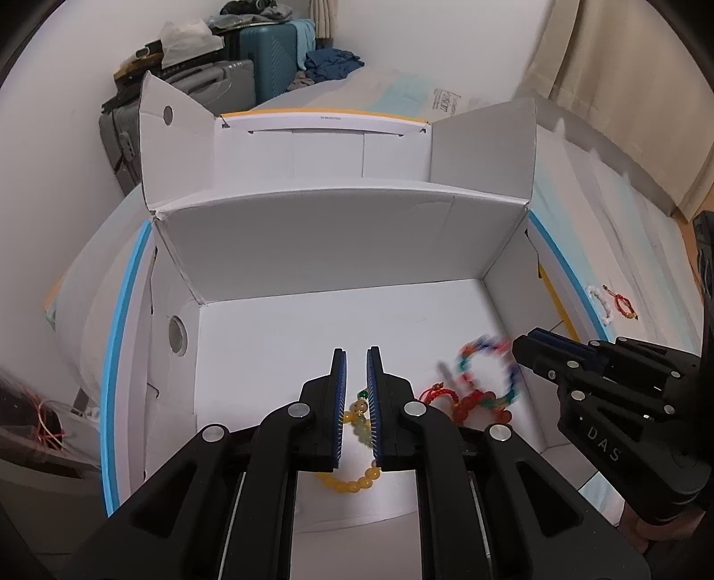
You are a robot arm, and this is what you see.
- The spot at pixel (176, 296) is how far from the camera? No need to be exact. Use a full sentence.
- Looking through the camera, the spot at pixel (176, 296) is about 20 cm away.
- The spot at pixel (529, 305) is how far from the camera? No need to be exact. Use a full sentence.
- Looking through the camera, the spot at pixel (529, 305) is about 24 cm away.
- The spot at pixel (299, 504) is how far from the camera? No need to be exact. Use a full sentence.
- Looking through the camera, the spot at pixel (299, 504) is about 16 cm away.
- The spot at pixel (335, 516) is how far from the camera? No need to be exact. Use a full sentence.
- Looking through the camera, the spot at pixel (335, 516) is about 16 cm away.
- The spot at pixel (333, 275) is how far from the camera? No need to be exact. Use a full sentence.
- Looking through the camera, the spot at pixel (333, 275) is about 26 cm away.
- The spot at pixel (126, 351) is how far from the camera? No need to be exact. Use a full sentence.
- Looking through the camera, the spot at pixel (126, 351) is about 11 cm away.
